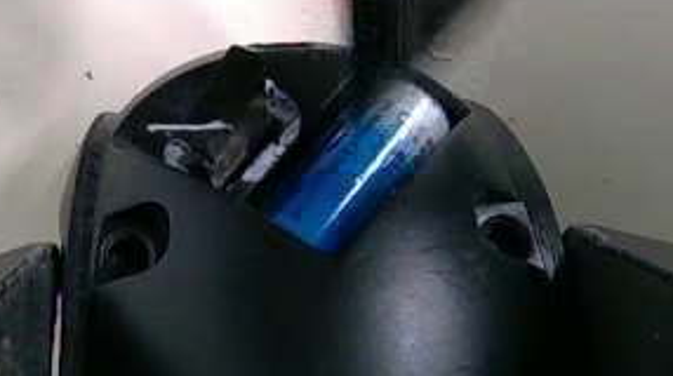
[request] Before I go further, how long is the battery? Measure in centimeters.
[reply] 2.1 cm
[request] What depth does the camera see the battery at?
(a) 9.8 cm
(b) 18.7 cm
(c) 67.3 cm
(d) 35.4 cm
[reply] (a) 9.8 cm
